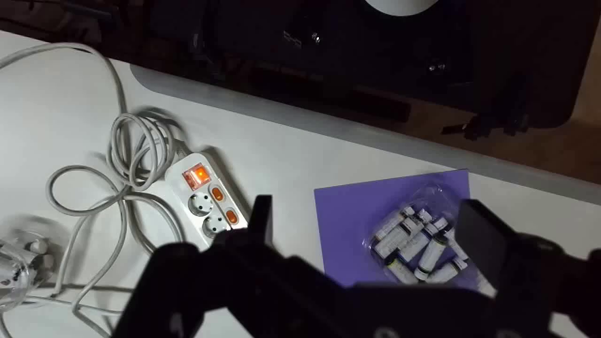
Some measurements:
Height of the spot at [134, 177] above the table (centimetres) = 2
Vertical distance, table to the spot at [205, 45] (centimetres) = 6
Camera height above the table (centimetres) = 57
